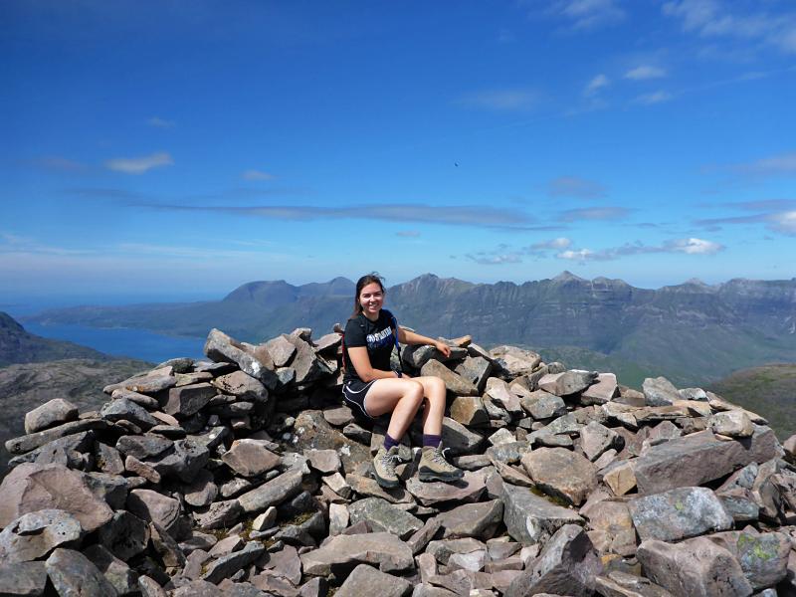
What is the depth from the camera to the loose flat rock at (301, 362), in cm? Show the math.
Opposite edges: (290, 334), (306, 383)
Physical span across the line of sight ≈ 30.8 cm
Apparent span = √((306 - 290)² + (383 - 334)²) = 52 px
Focal length ≈ 640 px
Depth = focal length · physical span / apparent span = 640 · 30.8 / 52 = 379.1 cm
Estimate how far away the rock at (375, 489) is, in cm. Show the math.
Opposite edges: (346, 481), (412, 497)
Physical span across the line of sight ≈ 33.2 cm
Apparent span = √((412 - 346)² + (497 - 481)²) = 68 px
Depth = focal length · physical span / apparent span = 640 · 33.2 / 68 = 312.5 cm
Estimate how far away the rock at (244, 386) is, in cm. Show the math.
Opposite edges: (217, 377), (268, 397)
Physical span across the line of sight ≈ 31.3 cm
Apparent span = √((268 - 217)² + (397 - 377)²) = 55 px
Depth = focal length · physical span / apparent span = 640 · 31.3 / 55 = 364.2 cm
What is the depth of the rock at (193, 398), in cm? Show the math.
Opposite edges: (163, 404), (215, 395)
Physical span across the line of sight ≈ 29.3 cm
Apparent span = √((215 - 163)² + (404 - 395)²) = 53 px
Depth = focal length · physical span / apparent span = 640 · 29.3 / 53 = 353.8 cm
